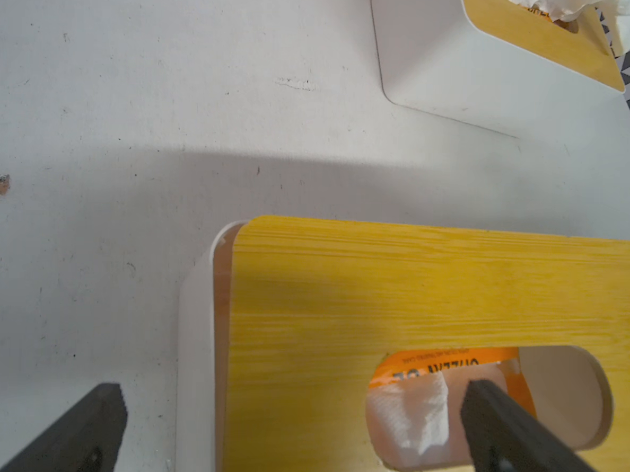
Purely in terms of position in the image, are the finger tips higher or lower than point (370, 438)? higher
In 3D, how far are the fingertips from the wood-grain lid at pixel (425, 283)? 7.7 cm
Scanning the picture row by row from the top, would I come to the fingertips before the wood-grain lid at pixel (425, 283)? no
